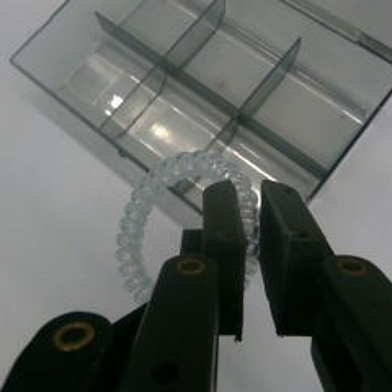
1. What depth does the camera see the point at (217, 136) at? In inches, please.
8.7 in.
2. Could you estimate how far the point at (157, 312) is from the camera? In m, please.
0.061 m.
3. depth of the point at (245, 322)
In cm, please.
19.9 cm.
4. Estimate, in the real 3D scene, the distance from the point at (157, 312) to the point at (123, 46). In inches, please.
9.1 in.
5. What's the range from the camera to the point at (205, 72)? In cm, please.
23.6 cm.
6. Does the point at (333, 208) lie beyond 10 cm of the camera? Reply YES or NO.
YES.
